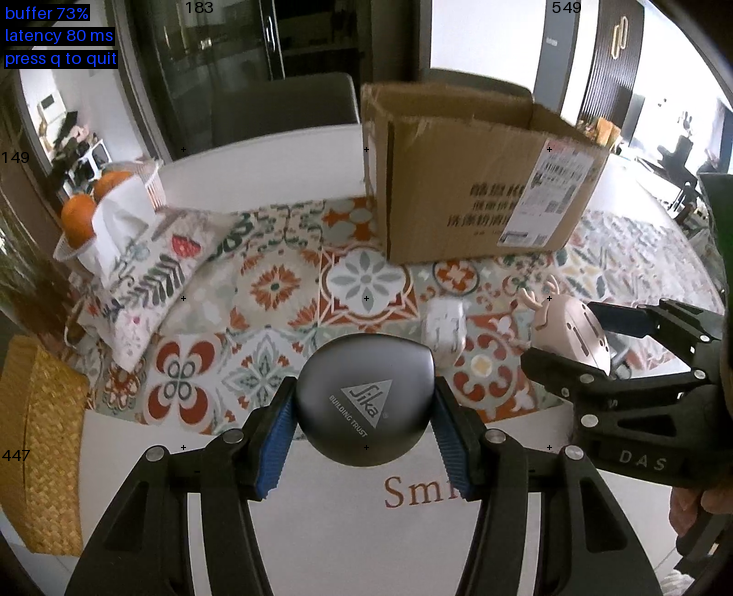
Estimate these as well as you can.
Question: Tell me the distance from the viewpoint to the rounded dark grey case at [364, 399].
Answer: 3.8 inches

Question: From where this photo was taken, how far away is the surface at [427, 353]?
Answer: 4.3 inches

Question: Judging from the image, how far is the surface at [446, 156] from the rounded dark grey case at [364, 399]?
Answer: 7.1 inches

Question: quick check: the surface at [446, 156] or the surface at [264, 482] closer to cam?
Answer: The surface at [264, 482]

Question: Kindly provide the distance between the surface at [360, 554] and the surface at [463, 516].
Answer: 3.2 inches

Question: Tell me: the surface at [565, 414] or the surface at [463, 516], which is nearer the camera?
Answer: The surface at [463, 516]

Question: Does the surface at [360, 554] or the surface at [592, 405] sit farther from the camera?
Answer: The surface at [360, 554]

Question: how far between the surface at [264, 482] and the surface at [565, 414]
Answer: 9.8 inches

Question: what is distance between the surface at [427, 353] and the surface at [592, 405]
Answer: 3.0 inches

